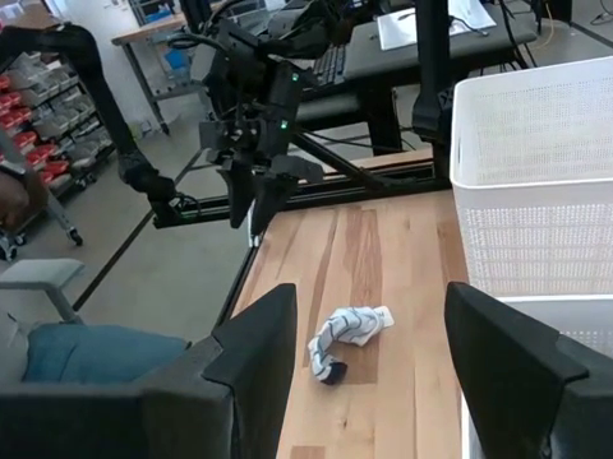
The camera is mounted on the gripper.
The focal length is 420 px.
<question>hey which is further back, the point at <367, 226> or the point at <562, 28></question>
<answer>the point at <562, 28></answer>
<question>hey which is further back, the point at <556, 55> or the point at <362, 277></question>
<answer>the point at <556, 55></answer>
<question>hey which is further back, the point at <543, 304> or the point at <589, 131></question>
<answer>the point at <589, 131></answer>
<question>distance camera the point at <354, 112></question>
<answer>43.6 inches</answer>
<question>Give me the direct distance from the point at <367, 226> to the point at <354, 112>.</question>
<answer>18.9 inches</answer>
